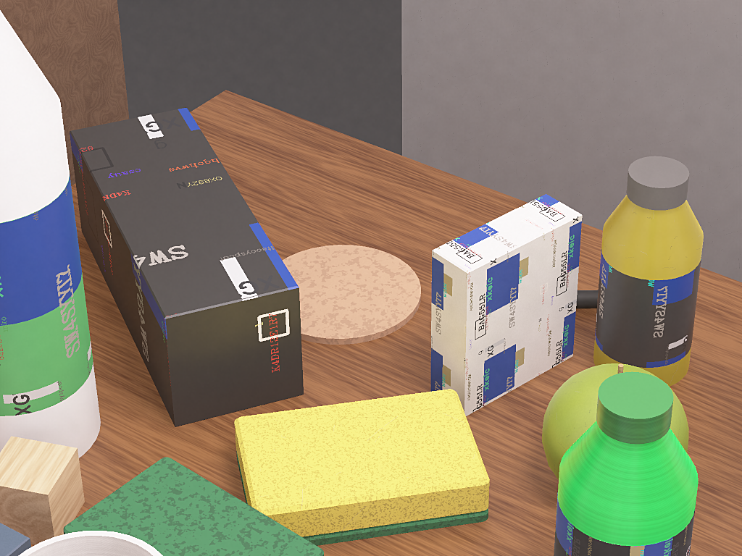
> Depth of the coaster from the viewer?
102.2 cm.
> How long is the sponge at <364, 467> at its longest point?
11.3 cm.
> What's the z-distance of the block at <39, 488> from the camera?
84.7 cm.
